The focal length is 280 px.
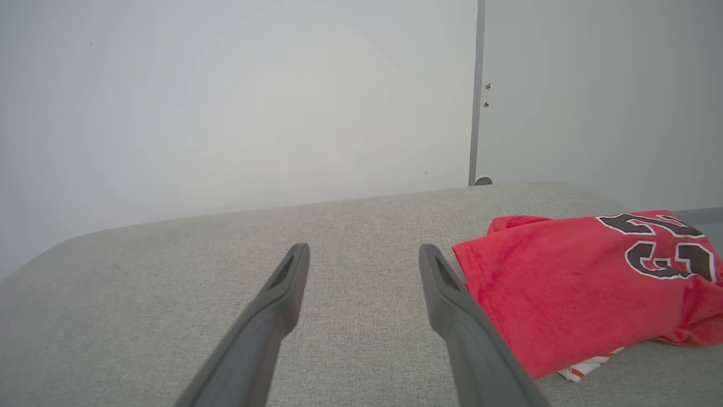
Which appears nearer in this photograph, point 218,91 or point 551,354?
point 551,354

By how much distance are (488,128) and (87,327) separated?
753 millimetres

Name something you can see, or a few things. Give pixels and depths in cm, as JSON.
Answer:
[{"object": "garment", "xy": [570, 282], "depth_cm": 22.6}]

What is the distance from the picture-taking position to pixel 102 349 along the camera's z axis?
0.286m

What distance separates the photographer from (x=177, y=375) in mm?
250

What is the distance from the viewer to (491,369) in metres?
0.059

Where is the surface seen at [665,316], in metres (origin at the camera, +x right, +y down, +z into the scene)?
(0.231, 0.087, 0.199)

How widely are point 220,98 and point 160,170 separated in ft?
0.882

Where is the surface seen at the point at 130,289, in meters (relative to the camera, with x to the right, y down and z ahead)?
(-0.306, 0.117, 0.362)

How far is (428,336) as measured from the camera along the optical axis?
0.813 feet

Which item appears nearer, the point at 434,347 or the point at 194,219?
the point at 434,347

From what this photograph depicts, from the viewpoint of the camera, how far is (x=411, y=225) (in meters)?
0.389

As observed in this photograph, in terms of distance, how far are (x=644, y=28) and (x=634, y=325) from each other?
2.079 feet

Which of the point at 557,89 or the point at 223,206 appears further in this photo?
the point at 223,206

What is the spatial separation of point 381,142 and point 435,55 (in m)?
0.205

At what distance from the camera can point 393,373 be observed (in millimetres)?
226

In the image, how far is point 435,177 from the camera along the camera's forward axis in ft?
2.246

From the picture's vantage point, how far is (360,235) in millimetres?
383
